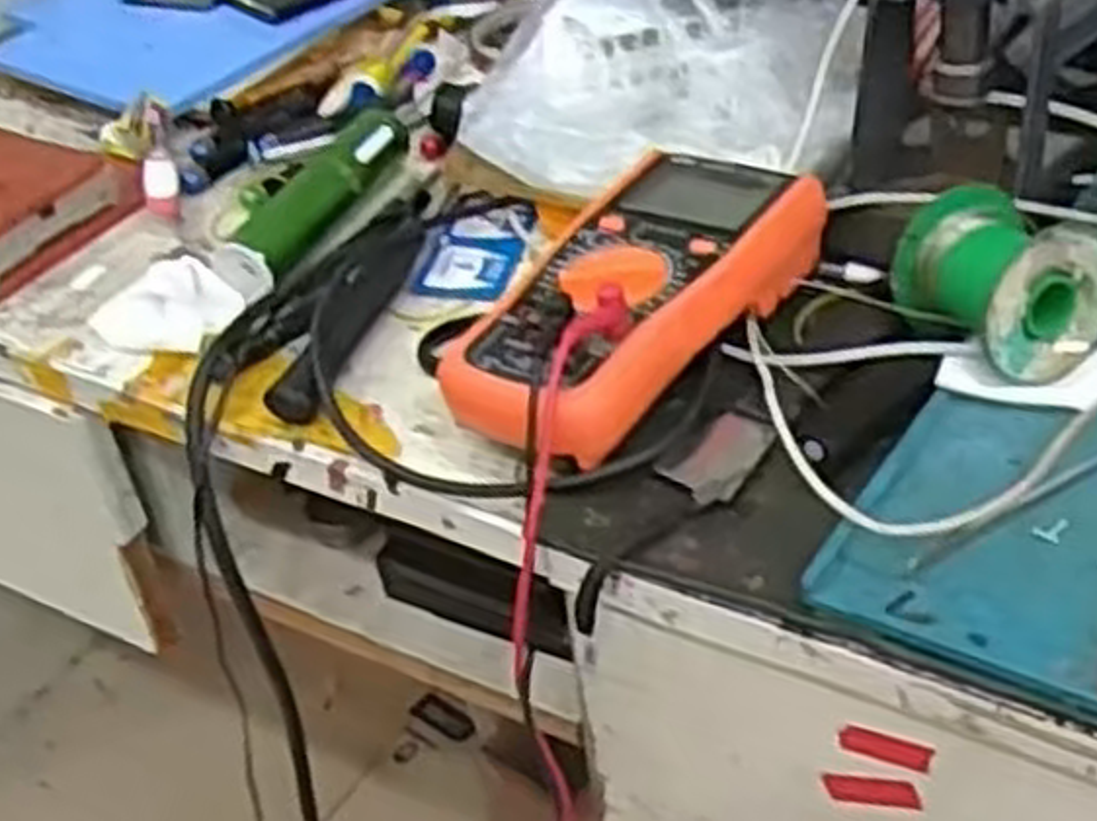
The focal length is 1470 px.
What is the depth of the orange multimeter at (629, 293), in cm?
62.2
